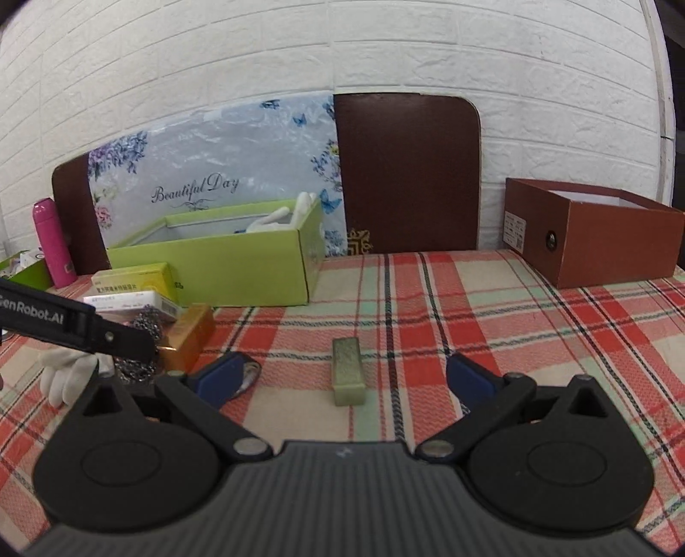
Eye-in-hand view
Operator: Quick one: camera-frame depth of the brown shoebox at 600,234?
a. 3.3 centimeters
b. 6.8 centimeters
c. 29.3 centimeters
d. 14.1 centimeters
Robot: c
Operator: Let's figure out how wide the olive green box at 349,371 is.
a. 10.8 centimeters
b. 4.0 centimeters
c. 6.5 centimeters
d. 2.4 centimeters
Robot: d
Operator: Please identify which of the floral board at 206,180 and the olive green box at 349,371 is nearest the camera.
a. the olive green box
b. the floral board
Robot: a
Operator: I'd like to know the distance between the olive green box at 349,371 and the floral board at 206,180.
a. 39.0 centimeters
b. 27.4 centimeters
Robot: a
